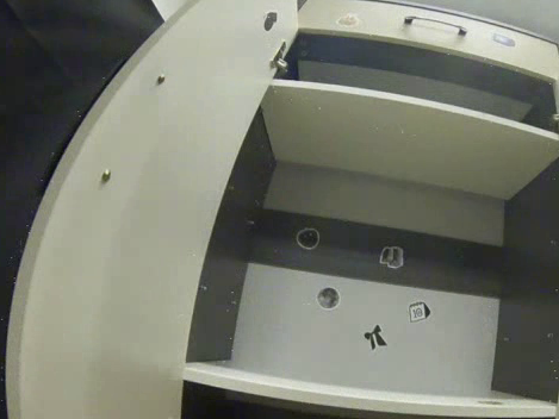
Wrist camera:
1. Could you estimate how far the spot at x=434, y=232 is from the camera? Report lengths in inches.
27.0 inches
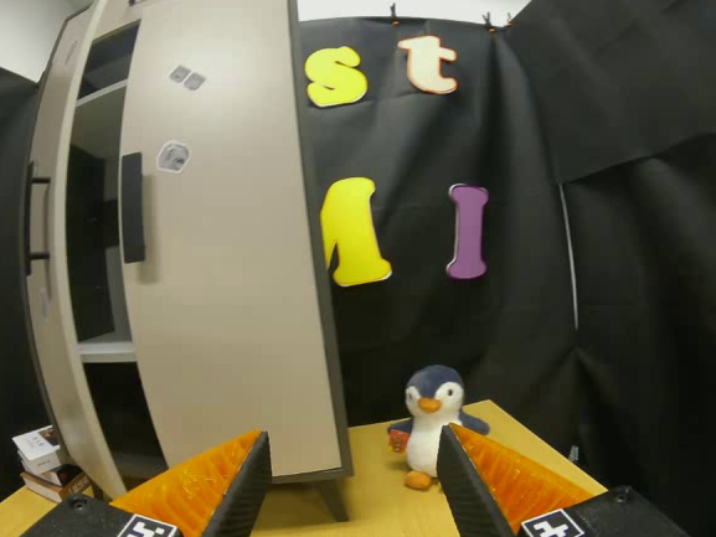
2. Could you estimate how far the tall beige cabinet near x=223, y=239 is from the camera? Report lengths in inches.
14.7 inches
